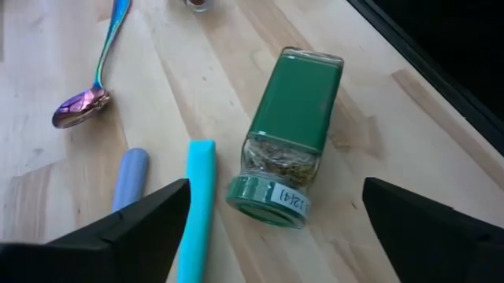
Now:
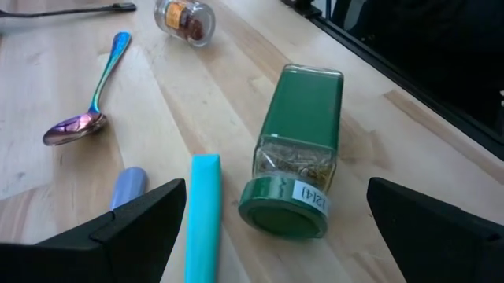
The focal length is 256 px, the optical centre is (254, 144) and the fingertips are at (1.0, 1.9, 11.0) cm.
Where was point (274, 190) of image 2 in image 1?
[255, 192]
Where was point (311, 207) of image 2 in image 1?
[288, 209]
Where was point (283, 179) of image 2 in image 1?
[264, 182]
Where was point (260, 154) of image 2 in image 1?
[247, 150]
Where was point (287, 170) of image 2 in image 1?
[273, 167]
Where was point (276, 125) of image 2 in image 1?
[265, 122]
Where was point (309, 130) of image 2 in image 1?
[297, 127]
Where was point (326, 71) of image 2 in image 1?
[325, 56]
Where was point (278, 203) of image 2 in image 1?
[258, 204]
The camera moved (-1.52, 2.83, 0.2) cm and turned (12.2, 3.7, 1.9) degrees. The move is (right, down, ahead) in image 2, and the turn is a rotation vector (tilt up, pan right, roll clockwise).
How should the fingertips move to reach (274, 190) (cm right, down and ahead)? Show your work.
In image 1: (255, 192)
Lens distortion: small
With the camera's turn undone = (255, 192) rotated by (-12.2, -3.7, -1.9) degrees = (241, 252)
Disparity in y = 252 - 190 = 62 px
Pixels from centre = 252 - 144 = 108 px
Depth = (focal length · move down - pixels from centre · move ahead) / disparity = (256 · 2.83 - 108 · 0.2) / 62 = (724.48 - 21.6) / 62 = 702.88 / 62 = 11.3 cm
Right of the camera = (x - centre x) · depth / focal length = (274 - 254) · 11.3 / 256 = 0.9 cm
Down from the camera = (y - centre y) · depth / focal length = (190 - 144) · 11.3 / 256 = 2.0 cm
Offset = (right, down, depth) - fingertips = (0.9, 2.0, 11.3) - (1.0, 1.9, 11.0) = (-0.1, 0.1, 0.3) cm
Between the fingers? yes
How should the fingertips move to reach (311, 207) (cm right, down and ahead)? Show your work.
In image 1: (288, 209)
Lens distortion: small
With the camera's turn undone = (288, 209) rotated by (-12.2, -3.7, -1.9) degrees = (277, 270)
Disparity in y = 270 - 207 = 63 px
Pixels from centre = 270 - 144 = 126 px
Depth = (focal length · move down - pixels from centre · move ahead) / disparity = (256 · 2.83 - 126 · 0.2) / 63 = (724.48 - 25.2) / 63 = 699.28 / 63 = 11.1 cm
Right of the camera = (x - centre x) · depth / focal length = (311 - 254) · 11.1 / 256 = 2.5 cm
Down from the camera = (y - centre y) · depth / focal length = (207 - 144) · 11.1 / 256 = 2.7 cm
Offset = (right, down, depth) - fingertips = (2.5, 2.7, 11.1) - (1.0, 1.9, 11.0) = (1.5, 0.8, 0.1) cm
Between the fingers? yes
